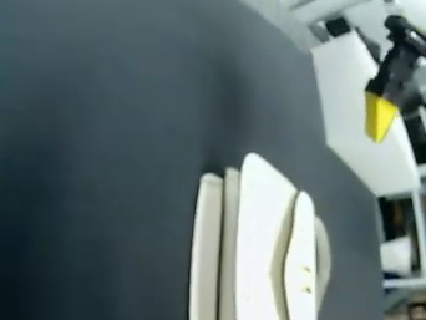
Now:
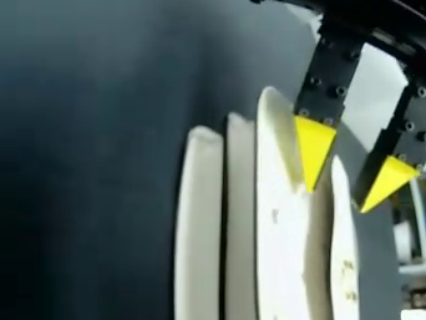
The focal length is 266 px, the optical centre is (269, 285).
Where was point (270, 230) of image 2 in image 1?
[248, 245]
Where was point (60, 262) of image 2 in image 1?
[128, 256]
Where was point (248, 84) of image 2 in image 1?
[247, 131]
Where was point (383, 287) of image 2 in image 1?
[364, 294]
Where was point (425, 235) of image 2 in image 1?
[425, 249]
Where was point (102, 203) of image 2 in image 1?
[153, 224]
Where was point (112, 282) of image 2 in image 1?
[158, 270]
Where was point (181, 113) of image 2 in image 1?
[198, 163]
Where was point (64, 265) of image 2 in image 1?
[131, 258]
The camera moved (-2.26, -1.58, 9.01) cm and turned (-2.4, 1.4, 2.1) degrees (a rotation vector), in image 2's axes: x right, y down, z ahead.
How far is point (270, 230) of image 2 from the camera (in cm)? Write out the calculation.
In image 1: (248, 245)
Lens distortion: small
Without the rotation = (248, 245) rotated by (2.4, -1.4, -2.1) degrees = (240, 234)
Disparity in x = 240 − 270 = -30 px
Pixels from centre = 240 − 269 = -29 px
Depth = (focal length × move right − pixels from centre × move ahead) / disparity = (266 × (-2.26) − (-29) × 9.01) / (-30) = (-601.16 − (-261.29)) / (-30) = -339.87 / (-30) = 11.3 cm
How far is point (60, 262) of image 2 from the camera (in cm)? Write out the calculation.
In image 1: (128, 256)
Lens distortion: too large to triangulate
Depth ≈ 8.8 cm
